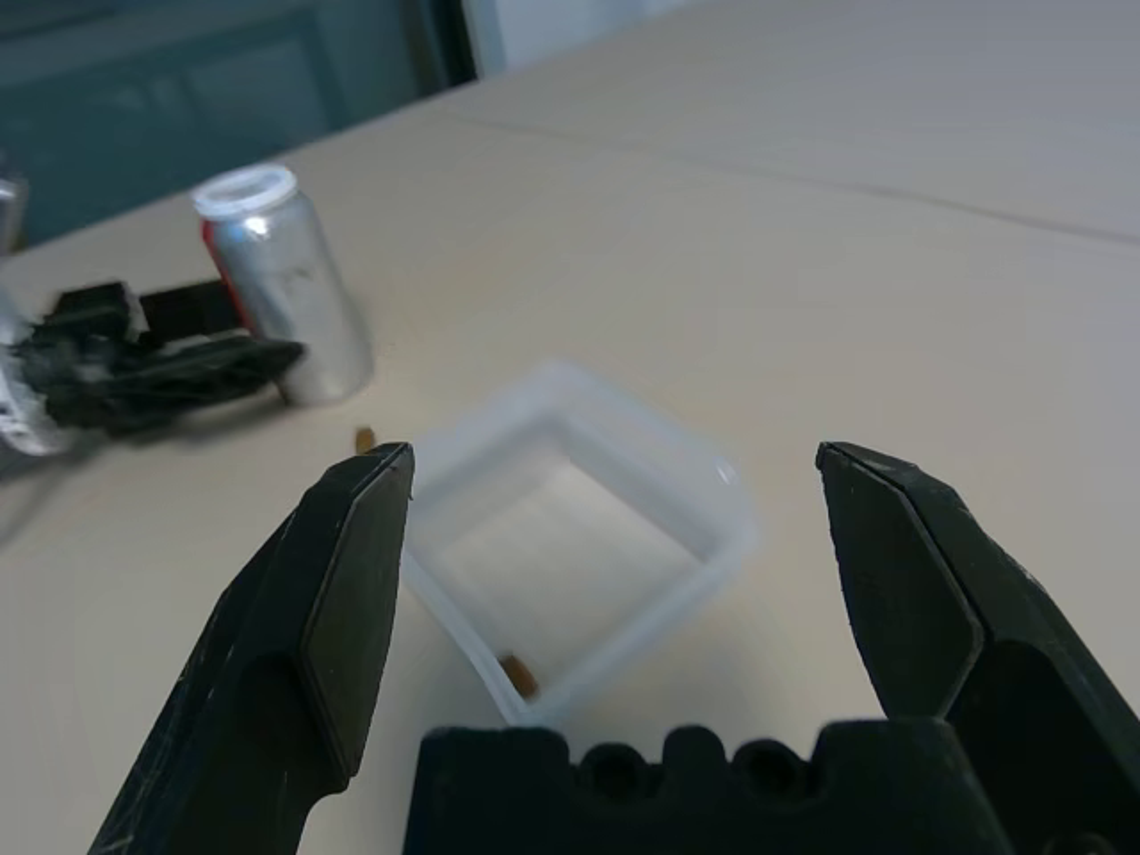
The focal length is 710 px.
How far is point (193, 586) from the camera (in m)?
0.285
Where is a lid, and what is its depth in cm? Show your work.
Location: (243, 191)
Edges: (194, 206), (295, 176)
Apparent size = √((295 - 194)² + (206 - 176)²) = 105 px
True size ≈ 4.6 cm
Distance from the camera = focal length · true size / apparent size = 710 · 4.6 / 105 = 31.1 cm
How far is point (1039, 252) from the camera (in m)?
0.372
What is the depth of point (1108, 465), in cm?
25.6
